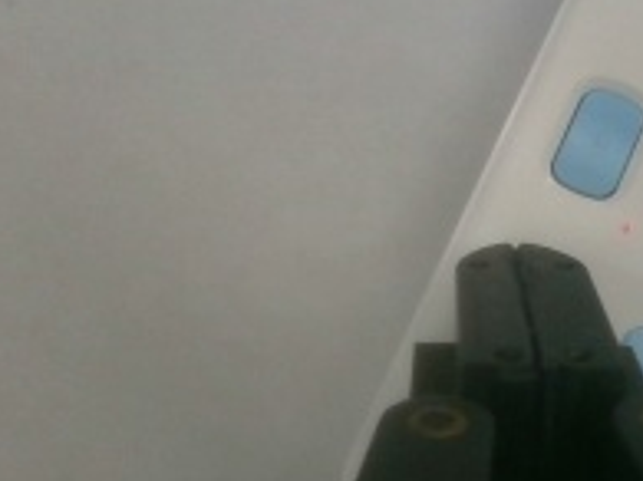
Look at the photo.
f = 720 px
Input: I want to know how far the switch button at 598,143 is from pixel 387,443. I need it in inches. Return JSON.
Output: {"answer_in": 2.7}
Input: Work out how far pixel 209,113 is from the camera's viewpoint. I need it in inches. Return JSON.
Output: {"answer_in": 6.2}
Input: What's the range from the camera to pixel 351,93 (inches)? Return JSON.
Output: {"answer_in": 6.0}
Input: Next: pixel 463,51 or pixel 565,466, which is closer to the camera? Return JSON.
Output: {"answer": "pixel 565,466"}
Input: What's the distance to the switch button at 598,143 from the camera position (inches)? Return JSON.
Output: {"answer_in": 4.4}
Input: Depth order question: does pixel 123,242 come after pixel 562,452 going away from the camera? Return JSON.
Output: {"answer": true}
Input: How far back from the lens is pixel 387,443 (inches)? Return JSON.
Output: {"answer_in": 2.7}
